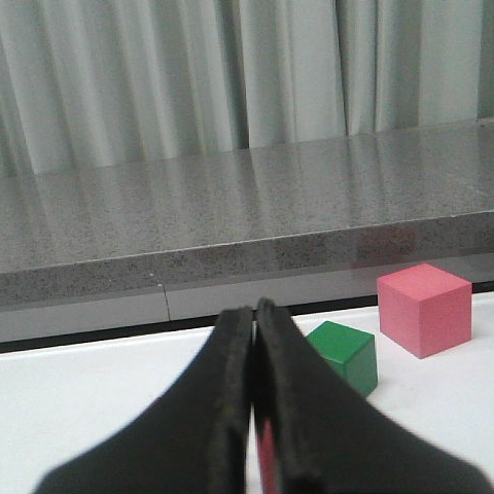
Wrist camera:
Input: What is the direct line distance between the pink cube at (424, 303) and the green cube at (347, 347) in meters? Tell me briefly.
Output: About 0.090 m.
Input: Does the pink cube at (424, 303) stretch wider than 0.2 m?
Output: No.
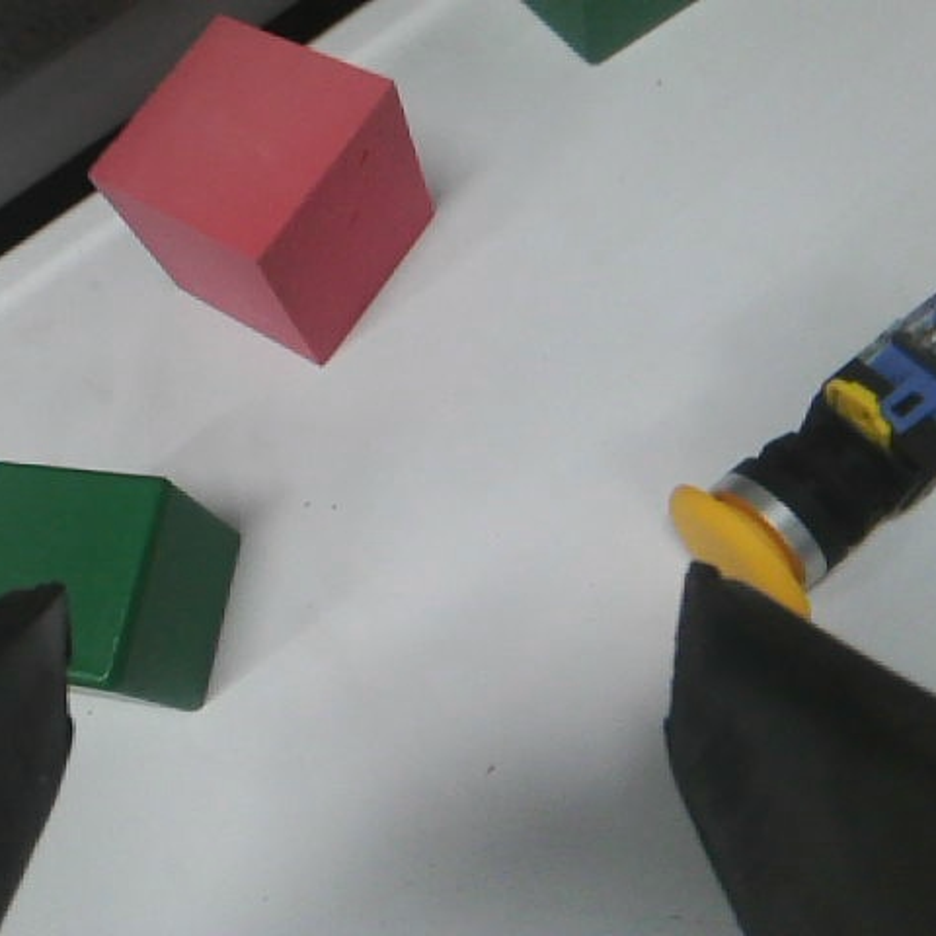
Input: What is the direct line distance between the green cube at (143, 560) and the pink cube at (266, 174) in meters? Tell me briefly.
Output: About 0.098 m.
